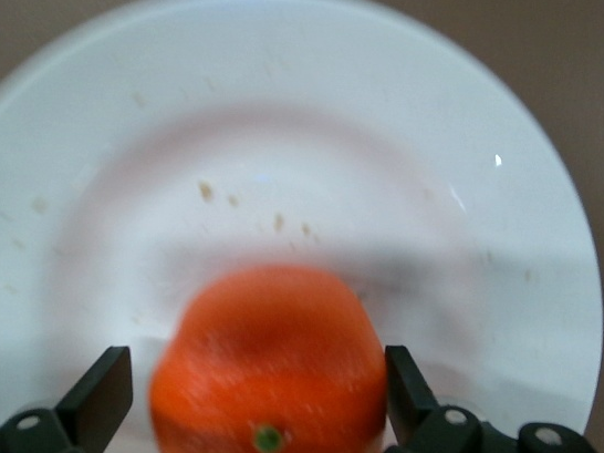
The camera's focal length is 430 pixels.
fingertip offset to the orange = Right by 0.5 cm / up by 2.2 cm / back by 4.3 cm
